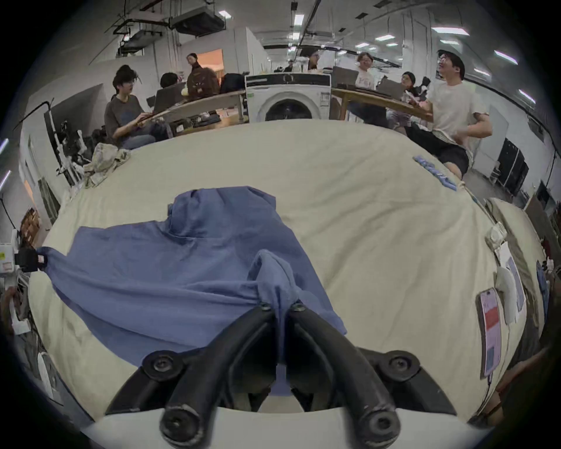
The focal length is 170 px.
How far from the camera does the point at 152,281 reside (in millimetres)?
173

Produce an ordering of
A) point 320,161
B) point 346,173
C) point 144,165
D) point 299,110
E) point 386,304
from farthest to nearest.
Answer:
1. point 299,110
2. point 144,165
3. point 320,161
4. point 346,173
5. point 386,304

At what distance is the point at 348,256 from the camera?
19.8 centimetres

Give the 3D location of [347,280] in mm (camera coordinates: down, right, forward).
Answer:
(66, 79, 177)

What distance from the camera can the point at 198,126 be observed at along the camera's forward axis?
4.671ft

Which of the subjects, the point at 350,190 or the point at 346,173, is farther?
the point at 346,173

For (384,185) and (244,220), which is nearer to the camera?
(244,220)

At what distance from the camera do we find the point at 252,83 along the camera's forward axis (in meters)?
0.83

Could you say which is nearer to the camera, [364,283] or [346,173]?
[364,283]

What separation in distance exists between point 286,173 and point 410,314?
0.32 m

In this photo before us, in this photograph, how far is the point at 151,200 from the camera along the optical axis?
30.2 centimetres

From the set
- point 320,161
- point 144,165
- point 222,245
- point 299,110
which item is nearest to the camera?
point 222,245

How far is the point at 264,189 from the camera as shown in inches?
11.71

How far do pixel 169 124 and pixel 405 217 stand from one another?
6.142ft

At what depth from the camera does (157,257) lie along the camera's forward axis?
198 mm

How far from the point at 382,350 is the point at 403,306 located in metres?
0.06

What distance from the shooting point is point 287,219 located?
9.65 inches

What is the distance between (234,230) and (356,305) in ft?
0.58

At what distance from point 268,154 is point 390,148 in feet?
1.42

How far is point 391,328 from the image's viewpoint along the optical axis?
0.13 m

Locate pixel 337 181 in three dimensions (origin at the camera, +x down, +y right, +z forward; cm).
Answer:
(-8.4, 11.2, 30.7)

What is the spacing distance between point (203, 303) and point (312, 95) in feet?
4.05

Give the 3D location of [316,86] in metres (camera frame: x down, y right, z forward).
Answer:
(-0.911, 0.240, 0.837)
